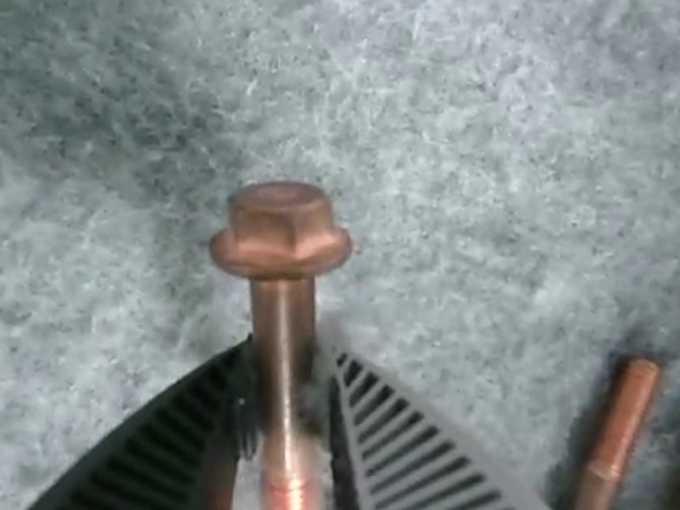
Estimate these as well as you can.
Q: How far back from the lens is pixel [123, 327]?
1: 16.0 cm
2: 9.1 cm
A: 1: 16.0 cm
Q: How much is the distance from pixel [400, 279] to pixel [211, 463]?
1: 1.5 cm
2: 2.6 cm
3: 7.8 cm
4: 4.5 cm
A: 3: 7.8 cm
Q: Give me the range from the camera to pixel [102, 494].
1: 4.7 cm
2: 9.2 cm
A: 2: 9.2 cm
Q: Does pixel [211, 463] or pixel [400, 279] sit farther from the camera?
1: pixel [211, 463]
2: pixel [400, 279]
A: 2: pixel [400, 279]
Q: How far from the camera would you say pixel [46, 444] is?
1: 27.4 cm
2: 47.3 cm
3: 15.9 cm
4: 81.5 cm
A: 3: 15.9 cm
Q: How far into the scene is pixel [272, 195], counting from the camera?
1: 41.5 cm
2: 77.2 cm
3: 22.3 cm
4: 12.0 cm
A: 4: 12.0 cm
